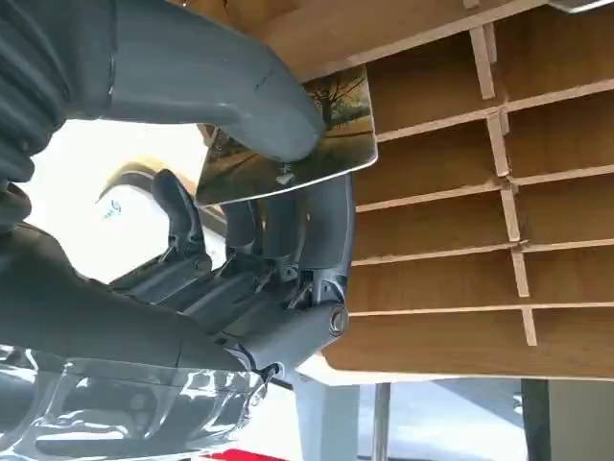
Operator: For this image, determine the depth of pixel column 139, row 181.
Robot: 325mm
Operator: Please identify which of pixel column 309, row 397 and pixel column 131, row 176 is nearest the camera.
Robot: pixel column 131, row 176
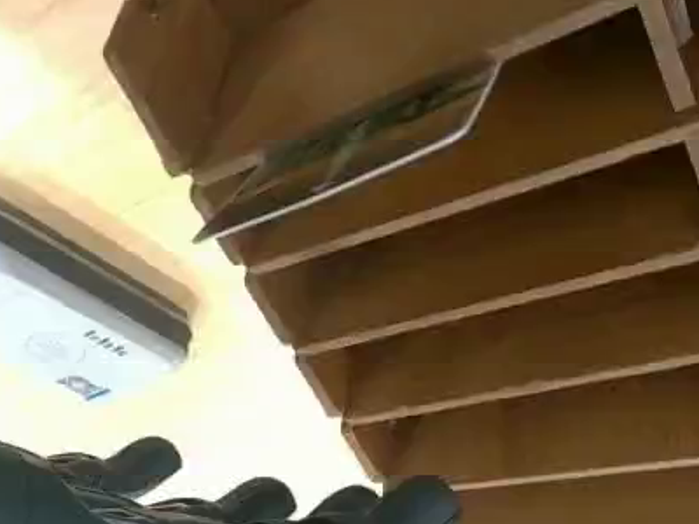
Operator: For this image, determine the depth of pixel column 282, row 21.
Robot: 212mm
